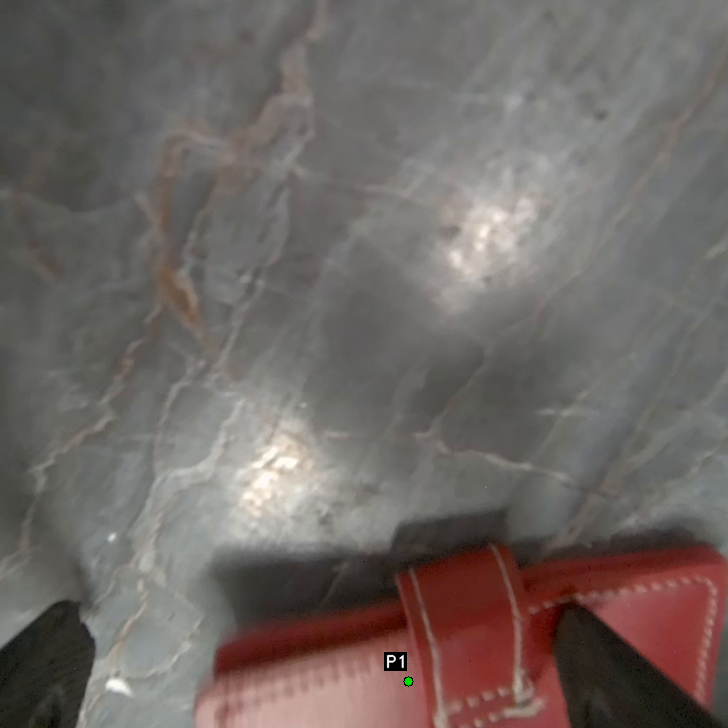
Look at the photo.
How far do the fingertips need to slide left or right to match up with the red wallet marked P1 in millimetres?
right: 17 mm

